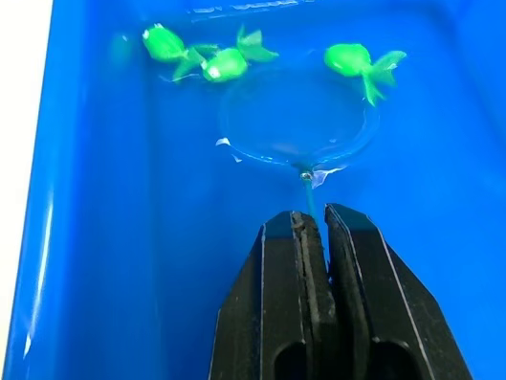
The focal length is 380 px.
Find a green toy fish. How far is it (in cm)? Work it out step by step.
Position in the image: (166, 47)
Opposite edges: (159, 24), (197, 65)
Size in pixels = sqrt((197 - 159)^2 + (65 - 24)^2) = 56 px
True size: about 2.8 cm
Depth = focal length * true size / size in pixels = 380 * 2.8 / 56 = 19.0 cm
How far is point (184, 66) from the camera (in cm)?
18.8
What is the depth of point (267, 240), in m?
0.073
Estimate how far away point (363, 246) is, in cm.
7.0
